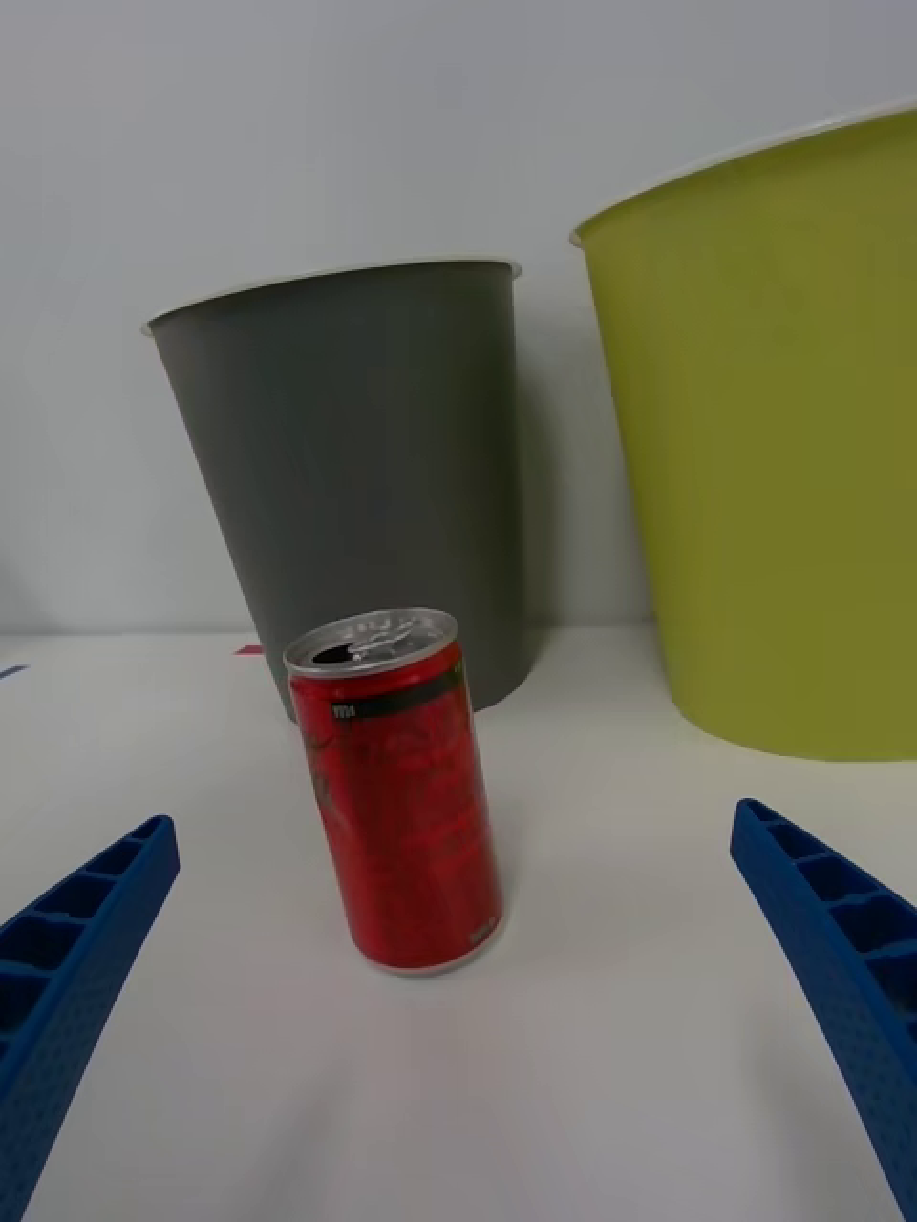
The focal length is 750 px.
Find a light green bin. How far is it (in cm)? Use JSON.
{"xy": [774, 442], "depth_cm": 27.0}
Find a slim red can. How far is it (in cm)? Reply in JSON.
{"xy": [402, 787], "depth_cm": 20.9}
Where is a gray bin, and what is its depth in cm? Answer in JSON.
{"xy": [352, 468], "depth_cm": 35.3}
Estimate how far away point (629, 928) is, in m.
0.24
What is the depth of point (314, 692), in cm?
20.6
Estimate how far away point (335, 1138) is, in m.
0.18
